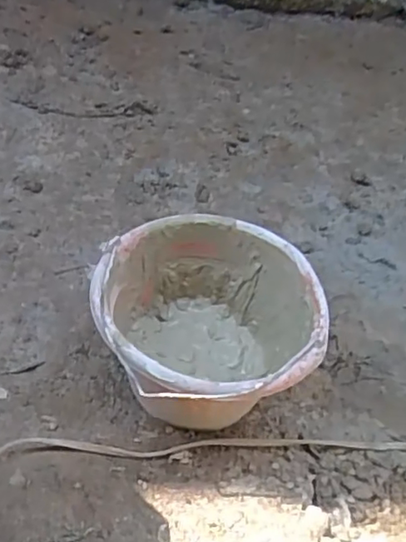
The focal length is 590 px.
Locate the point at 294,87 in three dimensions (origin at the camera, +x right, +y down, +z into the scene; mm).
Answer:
(166, -338, 1106)

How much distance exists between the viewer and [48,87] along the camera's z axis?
1034mm

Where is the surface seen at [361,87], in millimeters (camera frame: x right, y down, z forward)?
(292, -341, 1127)

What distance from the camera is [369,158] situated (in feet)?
3.38

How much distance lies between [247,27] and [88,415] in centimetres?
89.0

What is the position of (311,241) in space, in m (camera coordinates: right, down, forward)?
(0.161, -0.045, 0.907)

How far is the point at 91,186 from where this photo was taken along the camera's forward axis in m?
0.90

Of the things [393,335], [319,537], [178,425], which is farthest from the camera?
[393,335]

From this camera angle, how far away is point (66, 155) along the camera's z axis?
93.9 centimetres

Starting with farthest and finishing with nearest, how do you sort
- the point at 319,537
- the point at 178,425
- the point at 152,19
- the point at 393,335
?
the point at 152,19, the point at 393,335, the point at 178,425, the point at 319,537

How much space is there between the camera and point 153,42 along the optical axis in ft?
3.80

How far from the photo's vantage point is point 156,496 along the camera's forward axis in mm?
613

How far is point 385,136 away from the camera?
1.06 m

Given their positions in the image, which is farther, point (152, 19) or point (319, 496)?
point (152, 19)

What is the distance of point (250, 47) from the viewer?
3.857ft

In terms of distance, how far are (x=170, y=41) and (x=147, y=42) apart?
5.0cm

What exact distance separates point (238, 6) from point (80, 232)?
678 millimetres

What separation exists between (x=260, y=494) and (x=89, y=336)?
0.28 meters

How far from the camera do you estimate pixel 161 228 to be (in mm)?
682

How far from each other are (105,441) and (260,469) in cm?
17.3

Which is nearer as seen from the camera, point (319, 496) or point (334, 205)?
point (319, 496)

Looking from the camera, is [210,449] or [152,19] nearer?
[210,449]

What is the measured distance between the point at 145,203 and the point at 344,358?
0.36 meters
